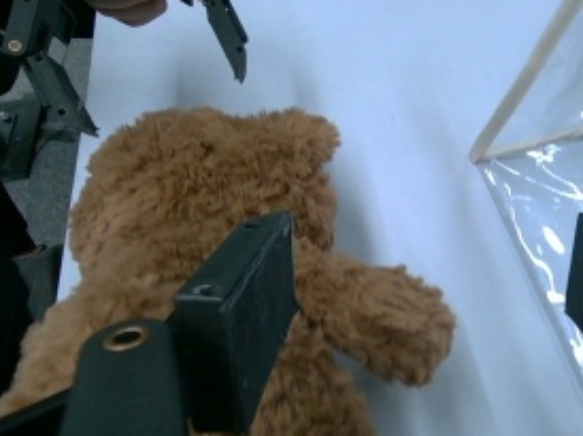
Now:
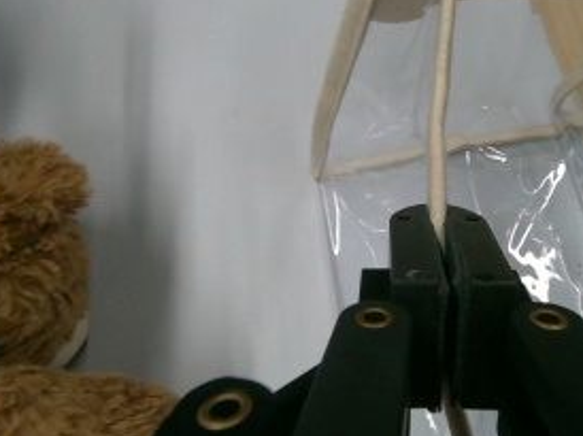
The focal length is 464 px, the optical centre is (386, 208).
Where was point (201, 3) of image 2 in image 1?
[344, 44]
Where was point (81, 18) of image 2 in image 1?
[250, 59]
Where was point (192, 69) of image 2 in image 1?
[349, 89]
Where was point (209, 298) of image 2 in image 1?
[405, 258]
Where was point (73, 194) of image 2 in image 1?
[334, 142]
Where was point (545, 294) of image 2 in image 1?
out of view
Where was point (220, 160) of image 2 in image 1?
[388, 153]
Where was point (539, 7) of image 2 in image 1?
out of view
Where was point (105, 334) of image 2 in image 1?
hidden
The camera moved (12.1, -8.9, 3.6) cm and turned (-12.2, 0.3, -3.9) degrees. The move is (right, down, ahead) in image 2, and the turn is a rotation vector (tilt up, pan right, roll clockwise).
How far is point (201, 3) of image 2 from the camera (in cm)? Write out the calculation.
Match in image 1: (344, 44)
Lens distortion: small
With the camera's turn undone = (344, 44) rotated by (12.2, -0.3, 3.9) degrees = (353, -81)
Disparity in x = 353 - 201 = 152 px
Pixels from centre = 353 - 386 = -33 px
Depth = (focal length × move right - pixels from centre × move ahead) / disparity = (464 × 12.1 - (-33) × 3.6) / 152 = (5614.4 - (-118.8)) / 152 = 5733.2 / 152 = 37.7 cm
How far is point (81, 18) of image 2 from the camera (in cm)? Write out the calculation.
Match in image 1: (250, 59)
Lens distortion: small
With the camera's turn undone = (250, 59) rotated by (12.2, -0.3, 3.9) degrees = (248, -71)
Disparity in x = 248 - 81 = 167 px
Pixels from centre = 248 - 386 = -138 px
Depth = (focal length × move right - pixels from centre × move ahead) / disparity = (464 × 12.1 - (-138) × 3.6) / 167 = (5614.4 - (-496.8)) / 167 = 6111.2 / 167 = 36.6 cm
